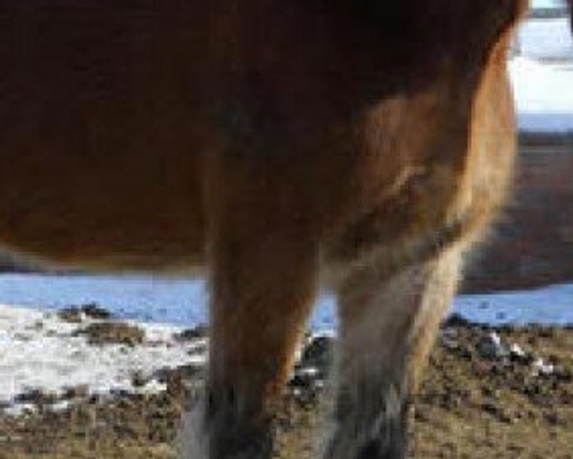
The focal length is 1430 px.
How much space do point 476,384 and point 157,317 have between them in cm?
354

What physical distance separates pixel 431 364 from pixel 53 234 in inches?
169

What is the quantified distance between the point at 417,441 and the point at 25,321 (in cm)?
405

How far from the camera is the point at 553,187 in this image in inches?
457

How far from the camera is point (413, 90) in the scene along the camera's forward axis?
11.1 ft

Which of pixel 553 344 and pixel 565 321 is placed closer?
pixel 553 344

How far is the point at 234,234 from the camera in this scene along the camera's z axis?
3.38 metres

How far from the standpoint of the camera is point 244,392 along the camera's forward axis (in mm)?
3442

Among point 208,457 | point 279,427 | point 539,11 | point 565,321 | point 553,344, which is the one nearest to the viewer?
point 208,457

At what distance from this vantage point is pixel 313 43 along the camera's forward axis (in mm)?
3353

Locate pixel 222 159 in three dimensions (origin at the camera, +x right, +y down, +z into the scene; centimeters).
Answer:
(-15, -17, 339)

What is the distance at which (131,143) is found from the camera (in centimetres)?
363

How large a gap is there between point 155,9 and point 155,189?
461 mm

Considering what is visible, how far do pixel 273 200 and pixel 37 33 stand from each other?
36.5 inches

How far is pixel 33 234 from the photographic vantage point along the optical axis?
3972 millimetres

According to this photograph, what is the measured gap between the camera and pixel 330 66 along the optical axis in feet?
11.0

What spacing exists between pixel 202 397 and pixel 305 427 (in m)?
3.61

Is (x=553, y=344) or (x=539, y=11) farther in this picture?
(x=539, y=11)

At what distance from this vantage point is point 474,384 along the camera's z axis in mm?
7779

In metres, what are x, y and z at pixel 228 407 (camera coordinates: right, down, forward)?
(-0.14, 0.43, 3.46)

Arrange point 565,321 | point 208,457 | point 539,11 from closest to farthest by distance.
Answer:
1. point 208,457
2. point 565,321
3. point 539,11

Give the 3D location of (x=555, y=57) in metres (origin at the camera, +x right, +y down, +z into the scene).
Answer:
(5.27, -3.38, 28.48)
